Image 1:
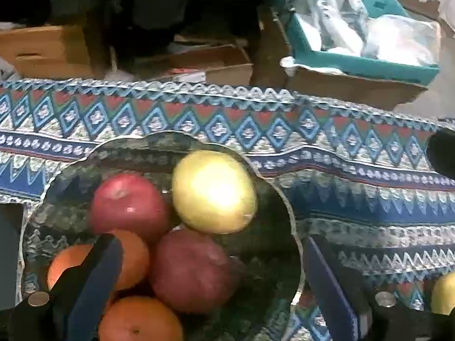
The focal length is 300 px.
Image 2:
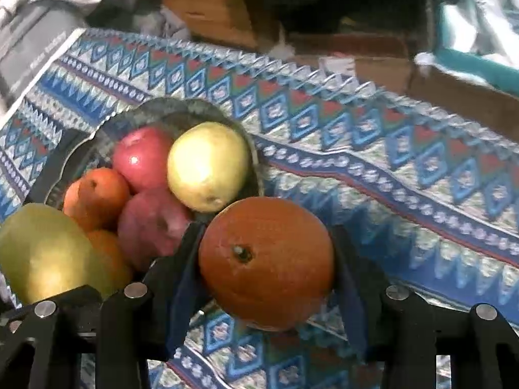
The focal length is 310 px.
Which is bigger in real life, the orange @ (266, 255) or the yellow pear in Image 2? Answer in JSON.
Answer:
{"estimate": "yellow pear"}
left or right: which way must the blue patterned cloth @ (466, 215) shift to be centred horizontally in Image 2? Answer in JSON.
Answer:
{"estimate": "left"}
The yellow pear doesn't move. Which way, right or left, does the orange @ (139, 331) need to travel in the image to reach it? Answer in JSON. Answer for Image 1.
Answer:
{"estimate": "right"}
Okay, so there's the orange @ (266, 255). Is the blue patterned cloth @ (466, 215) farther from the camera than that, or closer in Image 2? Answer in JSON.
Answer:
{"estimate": "farther"}
